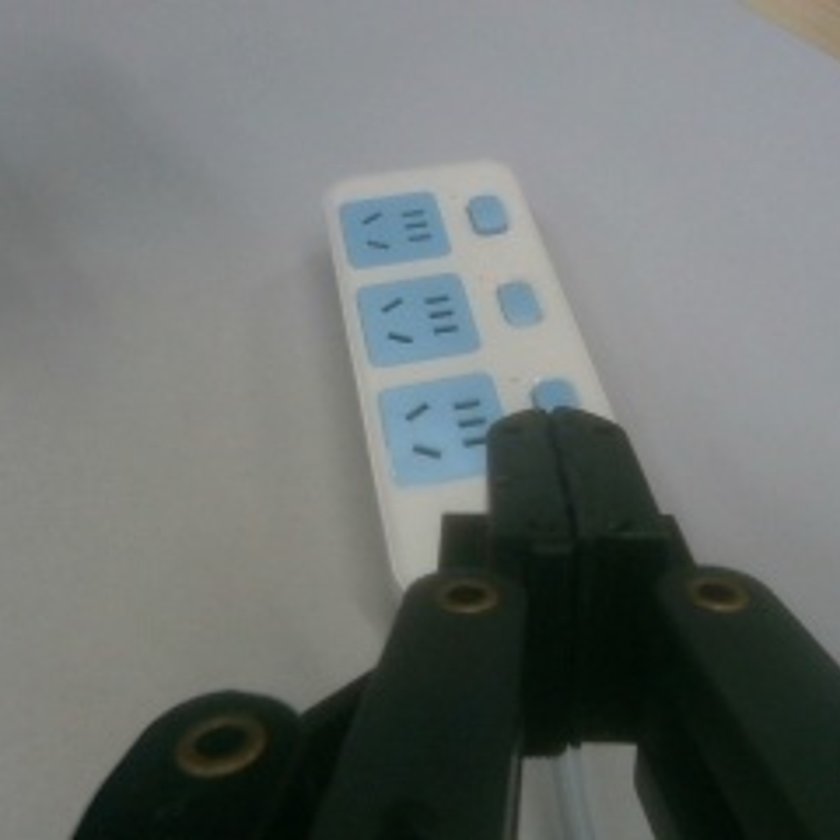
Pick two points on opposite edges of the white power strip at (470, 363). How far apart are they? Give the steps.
Real size ≈ 6.9 cm
Edge pixels: (359, 386), (582, 341)
Apparent size = √((582 − 359)² + (386 − 341)²) = 227 px
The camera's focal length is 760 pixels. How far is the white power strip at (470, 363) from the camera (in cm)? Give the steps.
Depth = focal length × real size ÷ apparent size = 760 × 6.9 ÷ 227 = 23.1 cm
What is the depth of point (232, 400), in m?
0.254
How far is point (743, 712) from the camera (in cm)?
5.6
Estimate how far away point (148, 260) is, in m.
0.287
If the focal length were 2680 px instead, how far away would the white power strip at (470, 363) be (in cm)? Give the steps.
Depth = focal length × real size ÷ apparent size = 2680 × 6.9 ÷ 227 = 81.5 cm
